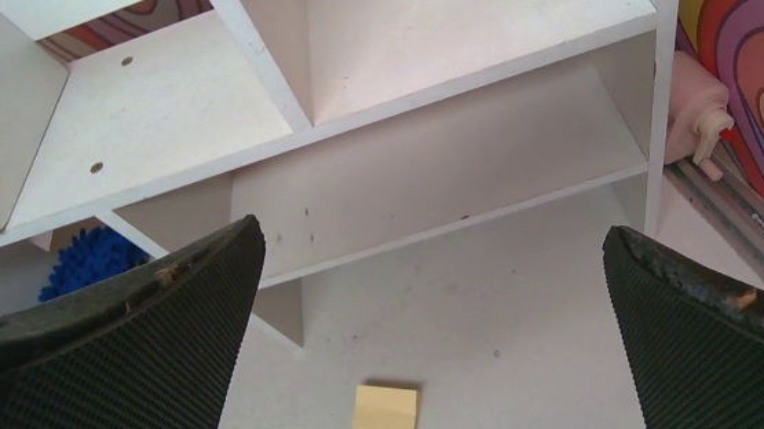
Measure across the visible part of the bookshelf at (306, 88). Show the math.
Physical size ≈ 40.1 cm
Opposite edges: (30, 88), (668, 88)
Size in the image = 668 − 30 = 638 px
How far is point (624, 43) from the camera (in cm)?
33.5
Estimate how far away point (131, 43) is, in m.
0.382
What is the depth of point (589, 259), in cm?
46.5
